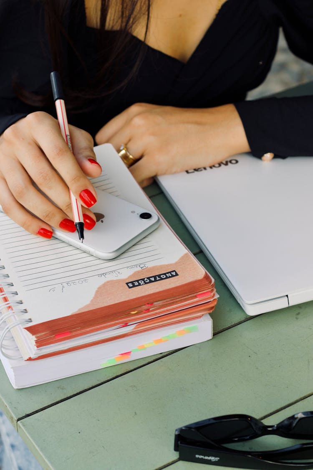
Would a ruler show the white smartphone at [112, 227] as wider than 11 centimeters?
no
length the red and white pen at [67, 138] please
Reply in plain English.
The overall length of the red and white pen at [67, 138] works out to 16.6 centimeters.
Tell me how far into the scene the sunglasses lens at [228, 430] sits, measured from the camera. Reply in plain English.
The sunglasses lens at [228, 430] is at a depth of 58.7 centimeters.
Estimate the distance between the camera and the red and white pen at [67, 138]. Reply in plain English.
The z-distance from the camera to the red and white pen at [67, 138] is 72.2 centimeters.
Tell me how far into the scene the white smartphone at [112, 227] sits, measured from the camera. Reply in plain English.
Seen from the camera, the white smartphone at [112, 227] lies at a depth of 70.8 centimeters.
